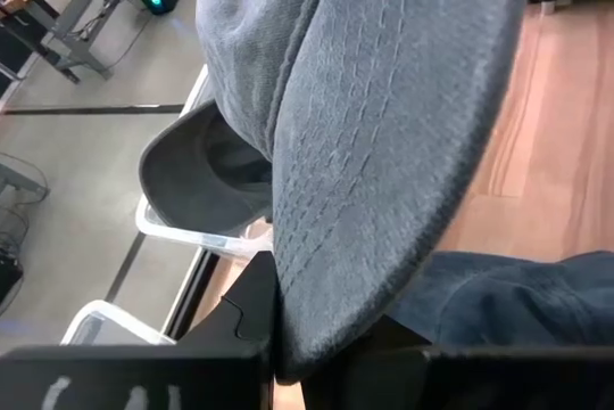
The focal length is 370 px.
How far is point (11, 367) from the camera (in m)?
0.03
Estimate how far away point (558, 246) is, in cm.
31.5
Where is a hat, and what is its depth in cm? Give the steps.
Pixel: (202, 170)
Edges: (162, 132), (246, 225)
Size in pixels = sqrt((246 - 162)**2 + (225 - 132)**2) = 125 px
Real size ~ 12.9 cm
Distance from the camera = focal length * real size / size in pixels = 370 * 12.9 / 125 = 38.2 cm
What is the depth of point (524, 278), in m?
0.29
